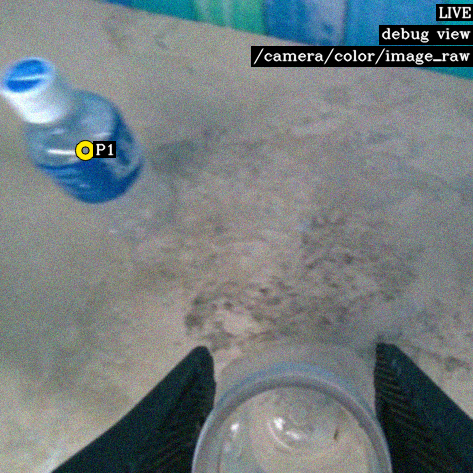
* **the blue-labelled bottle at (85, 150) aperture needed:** 6.1 cm
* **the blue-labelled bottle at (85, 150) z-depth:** 23.6 cm
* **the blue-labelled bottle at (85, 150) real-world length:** 16.0 cm
